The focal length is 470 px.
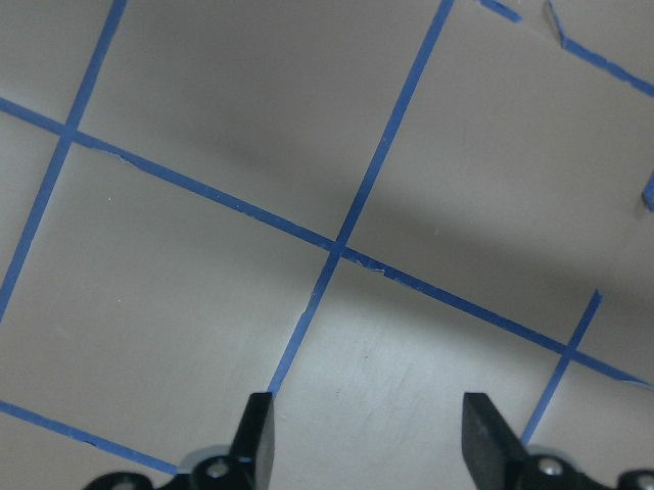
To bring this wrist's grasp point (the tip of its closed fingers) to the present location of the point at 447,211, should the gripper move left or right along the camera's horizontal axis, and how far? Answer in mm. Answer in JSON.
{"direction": "right", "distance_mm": 91}

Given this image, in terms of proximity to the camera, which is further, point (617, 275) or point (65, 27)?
point (617, 275)

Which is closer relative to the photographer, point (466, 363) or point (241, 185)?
point (241, 185)

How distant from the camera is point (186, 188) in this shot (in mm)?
397

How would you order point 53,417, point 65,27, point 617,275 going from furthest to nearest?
point 617,275 → point 53,417 → point 65,27

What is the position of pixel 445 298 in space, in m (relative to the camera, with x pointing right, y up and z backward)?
(0.104, -0.047, -0.429)

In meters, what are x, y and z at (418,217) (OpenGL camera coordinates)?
(0.078, 0.026, -0.418)

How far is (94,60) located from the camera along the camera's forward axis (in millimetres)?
380

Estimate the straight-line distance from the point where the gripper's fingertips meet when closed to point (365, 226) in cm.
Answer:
26.6

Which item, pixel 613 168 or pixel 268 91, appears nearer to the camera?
pixel 268 91

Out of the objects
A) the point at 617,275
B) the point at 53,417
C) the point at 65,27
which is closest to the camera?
the point at 65,27

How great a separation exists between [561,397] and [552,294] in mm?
102

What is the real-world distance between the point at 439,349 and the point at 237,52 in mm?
312

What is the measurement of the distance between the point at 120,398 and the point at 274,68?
0.313 meters

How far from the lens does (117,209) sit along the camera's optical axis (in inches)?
15.53

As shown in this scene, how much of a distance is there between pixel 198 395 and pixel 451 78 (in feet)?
1.159

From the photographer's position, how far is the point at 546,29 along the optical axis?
1.336 ft

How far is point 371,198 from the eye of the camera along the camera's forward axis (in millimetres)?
412

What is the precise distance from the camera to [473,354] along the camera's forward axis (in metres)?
0.437

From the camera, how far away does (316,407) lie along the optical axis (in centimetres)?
43.0

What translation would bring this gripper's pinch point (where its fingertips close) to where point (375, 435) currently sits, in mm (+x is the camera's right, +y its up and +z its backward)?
(30, -117, -278)

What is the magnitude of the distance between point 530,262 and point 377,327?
0.497 ft

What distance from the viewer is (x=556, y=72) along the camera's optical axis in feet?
1.354

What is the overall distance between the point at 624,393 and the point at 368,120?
357 mm

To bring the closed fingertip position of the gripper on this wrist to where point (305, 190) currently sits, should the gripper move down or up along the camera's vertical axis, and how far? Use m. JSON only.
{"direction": "up", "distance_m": 0.106}

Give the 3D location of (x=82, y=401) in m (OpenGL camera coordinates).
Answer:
(-0.215, -0.135, -0.411)

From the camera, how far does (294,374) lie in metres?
0.425
